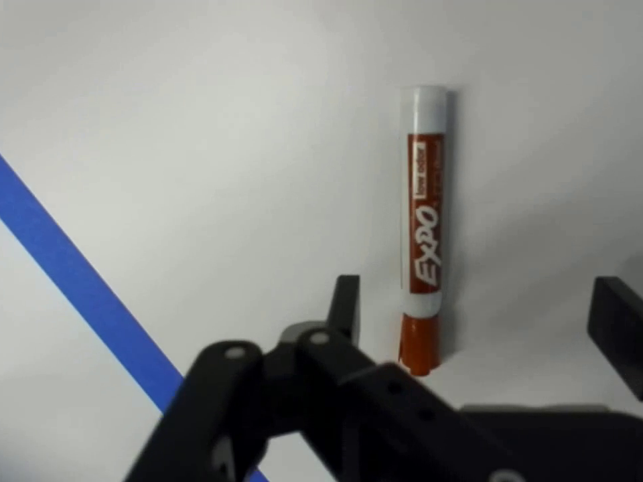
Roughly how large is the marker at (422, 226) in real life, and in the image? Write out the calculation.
Physical size ≈ 12.2 cm
Opposite edges: (422, 375), (423, 86)
Size in pixels = sqrt((423 - 422)^2 + (375 - 86)^2) = 289 px
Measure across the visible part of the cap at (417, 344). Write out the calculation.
Physical size ≈ 1.7 cm
Opposite edges: (399, 344), (438, 346)
Size in pixels = sqrt((438 - 399)^2 + (346 - 344)^2) = 39 px
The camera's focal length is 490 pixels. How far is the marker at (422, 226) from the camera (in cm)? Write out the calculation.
Depth = focal length * physical size / size in pixels = 490 * 12.2 / 289 = 20.7 cm
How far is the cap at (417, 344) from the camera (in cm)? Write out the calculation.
Depth = focal length * physical size / size in pixels = 490 * 1.7 / 39 = 21.4 cm
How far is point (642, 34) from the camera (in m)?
0.184
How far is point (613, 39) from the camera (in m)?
0.186
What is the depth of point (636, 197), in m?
0.198
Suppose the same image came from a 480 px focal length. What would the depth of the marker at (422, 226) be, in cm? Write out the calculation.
Depth = focal length * physical size / size in pixels = 480 * 12.2 / 289 = 20.3 cm
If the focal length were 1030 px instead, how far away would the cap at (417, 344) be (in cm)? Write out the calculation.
Depth = focal length * physical size / size in pixels = 1030 * 1.7 / 39 = 44.9 cm
